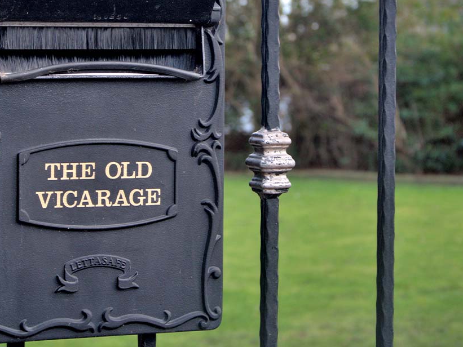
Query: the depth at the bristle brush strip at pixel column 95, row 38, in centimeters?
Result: Looks like 124.0 cm.
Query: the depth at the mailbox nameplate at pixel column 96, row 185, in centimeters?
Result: Looks like 124.4 cm.
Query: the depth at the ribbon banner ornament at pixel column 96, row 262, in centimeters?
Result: Looks like 125.4 cm.
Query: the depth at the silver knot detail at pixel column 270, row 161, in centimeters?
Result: Looks like 124.0 cm.
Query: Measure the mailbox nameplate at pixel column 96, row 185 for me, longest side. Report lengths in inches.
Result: It comes to about 6.4 in.
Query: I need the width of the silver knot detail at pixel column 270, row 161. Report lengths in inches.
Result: Around 2.0 in, I'd say.
